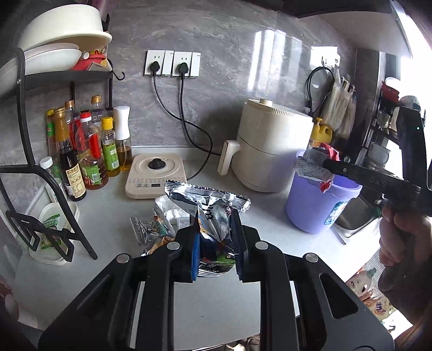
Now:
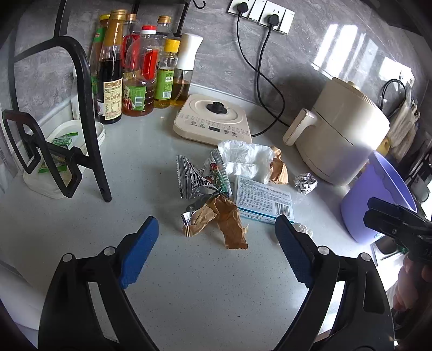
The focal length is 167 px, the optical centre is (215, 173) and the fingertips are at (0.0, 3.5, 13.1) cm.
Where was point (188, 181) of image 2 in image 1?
[141, 233]
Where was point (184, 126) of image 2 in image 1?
[132, 190]
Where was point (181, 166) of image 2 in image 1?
[134, 225]
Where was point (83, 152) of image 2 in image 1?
[70, 230]
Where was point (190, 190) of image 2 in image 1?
[144, 239]
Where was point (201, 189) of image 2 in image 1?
[149, 237]
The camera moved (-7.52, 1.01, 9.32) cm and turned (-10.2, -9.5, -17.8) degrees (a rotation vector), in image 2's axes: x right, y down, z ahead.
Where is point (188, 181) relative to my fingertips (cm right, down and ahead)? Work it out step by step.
Match in image 1: (141, 233)
Lens distortion: too large to triangulate
Estimated depth: about 21.0 cm
Right of the camera = (x - centre x) * depth / focal length = (188 - 215) * 21.0 / 167 = -3.4 cm
Down from the camera = (y - centre y) * depth / focal length = (181 - 173) * 21.0 / 167 = 1.0 cm
From the fingertips = (right, down, depth) - fingertips = (-3.4, 1.0, 21.0) - (0.0, 3.5, 13.1) = (-3.4, -2.5, 7.9) cm
Is that point where the fingertips would close? no
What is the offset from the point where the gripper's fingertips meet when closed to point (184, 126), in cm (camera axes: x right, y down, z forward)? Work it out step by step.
Match in image 1: (132, 190)
Lens distortion: too large to triangulate
Estimated depth: about 31.9 cm
Right of the camera: about -6.3 cm
Down from the camera: about -9.2 cm
From the fingertips = (right, down, depth) - fingertips = (-6.3, -9.2, 31.9) - (0.0, 3.5, 13.1) = (-6.3, -12.7, 18.8) cm
Is that point where the fingertips would close? no
